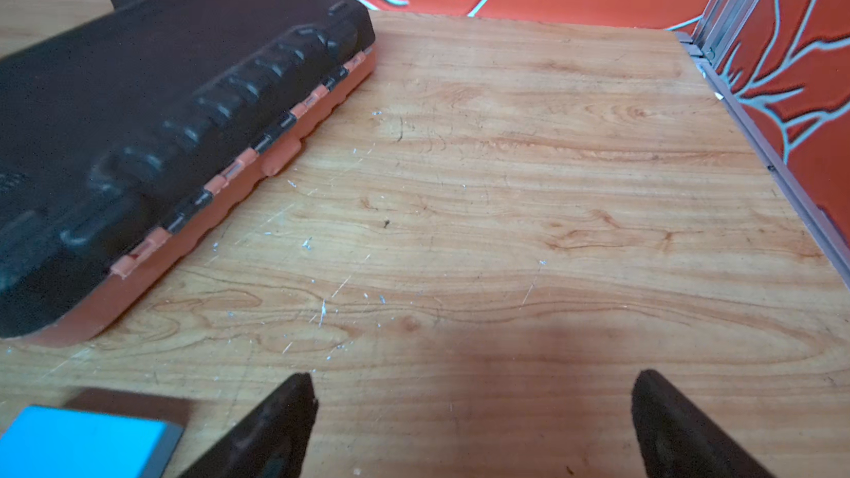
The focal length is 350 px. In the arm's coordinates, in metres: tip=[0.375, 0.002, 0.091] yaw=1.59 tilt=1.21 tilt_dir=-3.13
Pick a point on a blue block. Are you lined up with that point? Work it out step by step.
Blue block: pixel (72, 458)
Spot straight below the gripper: (469, 446)
Gap right in the picture ≈ -0.150 m
Gap up in the picture ≈ -0.010 m
Picture right, in the arm's axes = (cos(yaw), sin(yaw)) = (cos(1.59), sin(1.59)) = (-0.019, 1.000)
Picture up, in the arm's axes = (-sin(yaw), cos(yaw)) = (-1.000, -0.019)
Move = gap right * picture right + gap up * picture up = -0.150 * (-0.019, 1.000) + (-0.010) * (-1.000, -0.019) = (0.013, -0.150) m
Target = tip + move = (0.375, 0.002) + (0.013, -0.150) = (0.388, -0.148) m
Distance to move = sqrt(0.013^2 + (-0.150)^2) = 0.151 m
Lined up (within 0.02 m)? 0.151 >= 0.02, so no
